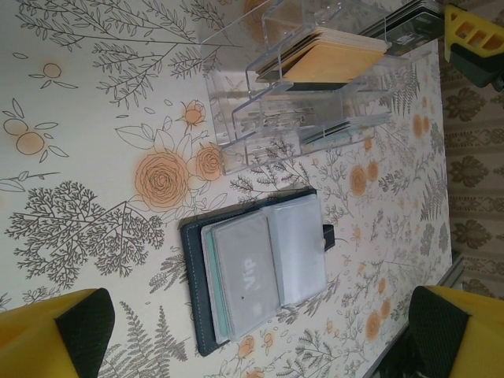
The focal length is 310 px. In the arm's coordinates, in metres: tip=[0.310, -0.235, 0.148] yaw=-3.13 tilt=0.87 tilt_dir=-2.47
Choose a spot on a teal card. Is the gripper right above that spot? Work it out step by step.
Teal card: pixel (220, 311)
Where the gripper would land: (115, 251)
Error right in the picture ≈ 0.075 m
Error up in the picture ≈ -0.054 m
Picture right, in the arm's axes = (cos(yaw), sin(yaw)) = (cos(-3.13), sin(-3.13)) = (-1.000, -0.012)
Picture up, in the arm's axes = (-sin(yaw), cos(yaw)) = (0.012, -1.000)
Move = error right × picture right + error up × picture up = 0.075 × (-1.000, -0.012) + (-0.054) × (0.012, -1.000) = (-0.076, 0.053) m
Goal = tip + move = (0.310, -0.235) + (-0.076, 0.053) = (0.234, -0.182) m
Distance to move = √((-0.076)² + 0.053²) = 0.093 m
Lined up (within 0.02 m)? 0.093 ≥ 0.02, so no
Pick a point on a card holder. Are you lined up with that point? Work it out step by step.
Card holder: pixel (191, 291)
Where the gripper would land: (115, 251)
Error right in the picture ≈ 0.053 m
Error up in the picture ≈ -0.035 m
Picture right, in the arm's axes = (cos(yaw), sin(yaw)) = (cos(-3.13), sin(-3.13)) = (-1.000, -0.012)
Picture up, in the arm's axes = (-sin(yaw), cos(yaw)) = (0.012, -1.000)
Move = error right × picture right + error up × picture up = 0.053 × (-1.000, -0.012) + (-0.035) × (0.012, -1.000) = (-0.053, 0.034) m
Goal = tip + move = (0.310, -0.235) + (-0.053, 0.034) = (0.257, -0.201) m
Distance to move = √((-0.053)² + 0.034²) = 0.063 m
Lined up (within 0.02 m)? 0.063 ≥ 0.02, so no
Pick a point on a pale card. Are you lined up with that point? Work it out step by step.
Pale card: pixel (244, 272)
Where the gripper would land: (115, 251)
Error right in the picture ≈ 0.097 m
Error up in the picture ≈ -0.026 m
Picture right, in the arm's axes = (cos(yaw), sin(yaw)) = (cos(-3.13), sin(-3.13)) = (-1.000, -0.012)
Picture up, in the arm's axes = (-sin(yaw), cos(yaw)) = (0.012, -1.000)
Move = error right × picture right + error up × picture up = 0.097 × (-1.000, -0.012) + (-0.026) × (0.012, -1.000) = (-0.097, 0.025) m
Goal = tip + move = (0.310, -0.235) + (-0.097, 0.025) = (0.213, -0.210) m
Distance to move = √((-0.097)² + 0.025²) = 0.100 m
Lined up (within 0.02 m)? 0.100 ≥ 0.02, so no
